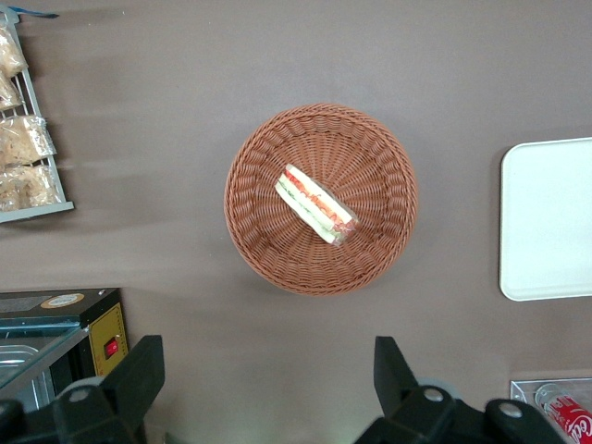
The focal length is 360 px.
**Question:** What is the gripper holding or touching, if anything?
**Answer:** Nothing

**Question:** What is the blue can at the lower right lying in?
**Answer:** The can is red, in a clear container

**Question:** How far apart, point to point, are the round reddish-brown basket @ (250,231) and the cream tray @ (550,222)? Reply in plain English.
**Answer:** The actual distance between the round reddish-brown basket @ (250,231) and the cream tray @ (550,222) is close to 49.8cm.

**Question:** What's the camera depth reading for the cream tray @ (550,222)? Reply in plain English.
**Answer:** Measured from the camera, the cream tray @ (550,222) is 59.2cm away.

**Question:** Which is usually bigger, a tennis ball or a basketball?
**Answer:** A basketball is usually bigger than a tennis ball.

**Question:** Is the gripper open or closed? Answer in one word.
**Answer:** Open

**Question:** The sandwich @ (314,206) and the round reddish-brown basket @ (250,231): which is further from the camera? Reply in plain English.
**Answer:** Given the sandwich @ (314,206) and the round reddish-brown basket @ (250,231), the farther one from the lens is the round reddish-brown basket.

